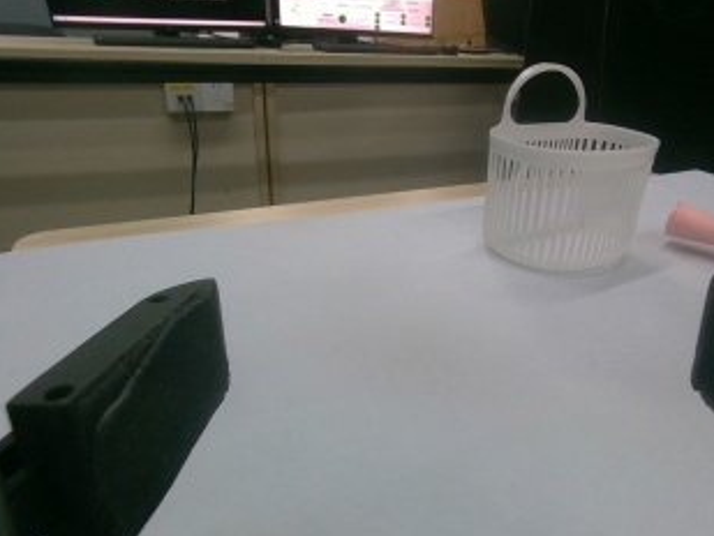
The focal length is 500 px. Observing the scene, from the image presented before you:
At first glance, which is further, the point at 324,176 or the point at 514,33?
the point at 514,33

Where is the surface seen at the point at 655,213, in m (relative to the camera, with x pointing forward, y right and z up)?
(0.481, 0.304, 0.056)

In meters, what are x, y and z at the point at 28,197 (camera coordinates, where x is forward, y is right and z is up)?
(1.343, -0.817, 0.177)

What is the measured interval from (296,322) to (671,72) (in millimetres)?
1447

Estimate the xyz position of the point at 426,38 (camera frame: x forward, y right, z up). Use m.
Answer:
(1.884, 0.266, 0.876)

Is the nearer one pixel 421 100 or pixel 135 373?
pixel 135 373

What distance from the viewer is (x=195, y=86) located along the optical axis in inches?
53.11

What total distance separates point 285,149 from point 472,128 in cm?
64.5

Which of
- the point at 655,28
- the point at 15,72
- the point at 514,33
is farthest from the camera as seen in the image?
the point at 514,33

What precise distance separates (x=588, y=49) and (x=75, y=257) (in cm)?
146.7

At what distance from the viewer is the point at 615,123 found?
4.801 ft

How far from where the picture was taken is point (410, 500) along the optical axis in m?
0.195

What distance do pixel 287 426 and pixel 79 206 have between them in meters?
1.372

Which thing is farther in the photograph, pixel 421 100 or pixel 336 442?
pixel 421 100

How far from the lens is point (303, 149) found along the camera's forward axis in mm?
1557

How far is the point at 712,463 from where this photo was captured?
203mm

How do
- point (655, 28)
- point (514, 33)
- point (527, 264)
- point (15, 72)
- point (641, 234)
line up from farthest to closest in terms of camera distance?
point (514, 33)
point (655, 28)
point (15, 72)
point (641, 234)
point (527, 264)

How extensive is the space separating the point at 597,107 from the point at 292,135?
92.5cm

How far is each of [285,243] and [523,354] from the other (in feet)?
0.687

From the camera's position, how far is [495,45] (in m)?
2.021

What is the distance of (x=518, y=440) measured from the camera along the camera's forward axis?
0.720 feet

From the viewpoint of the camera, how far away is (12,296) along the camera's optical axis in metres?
0.334

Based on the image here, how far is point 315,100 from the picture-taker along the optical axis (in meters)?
1.499
